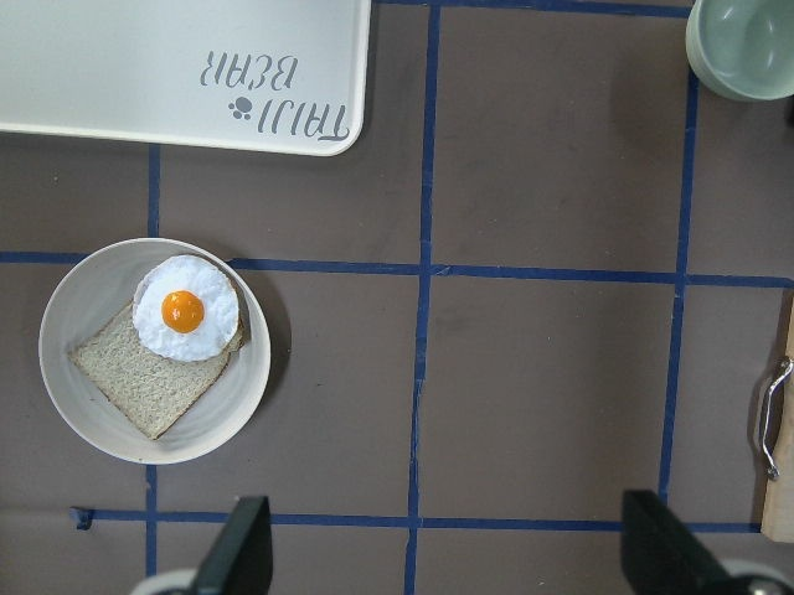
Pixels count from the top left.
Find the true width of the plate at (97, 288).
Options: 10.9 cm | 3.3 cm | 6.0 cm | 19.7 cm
19.7 cm
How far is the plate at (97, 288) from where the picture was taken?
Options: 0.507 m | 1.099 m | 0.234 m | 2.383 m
0.507 m
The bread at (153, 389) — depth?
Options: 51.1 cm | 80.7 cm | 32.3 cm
51.1 cm
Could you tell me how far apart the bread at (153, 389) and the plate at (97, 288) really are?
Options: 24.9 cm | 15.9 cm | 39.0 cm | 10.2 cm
10.2 cm
